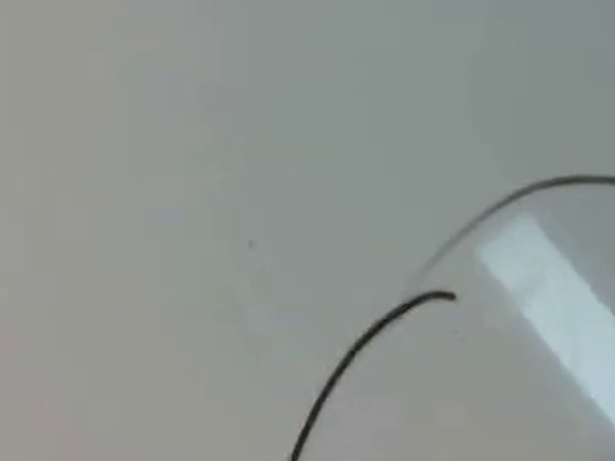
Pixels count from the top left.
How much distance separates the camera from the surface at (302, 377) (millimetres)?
193 mm

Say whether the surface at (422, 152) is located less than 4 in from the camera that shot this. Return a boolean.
false

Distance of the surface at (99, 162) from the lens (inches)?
7.9 in

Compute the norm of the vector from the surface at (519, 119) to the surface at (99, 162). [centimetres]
7.0 cm

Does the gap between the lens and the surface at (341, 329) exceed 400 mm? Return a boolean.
false

